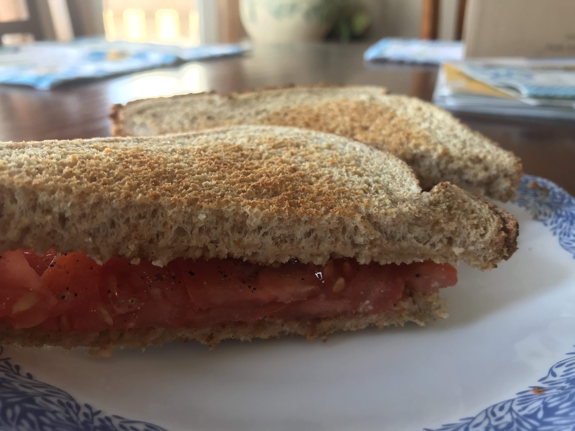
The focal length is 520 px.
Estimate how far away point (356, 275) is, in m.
0.12
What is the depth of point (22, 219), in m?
0.10
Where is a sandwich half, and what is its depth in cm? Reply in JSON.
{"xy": [349, 119], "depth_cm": 15.4}
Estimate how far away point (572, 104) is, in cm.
17.6
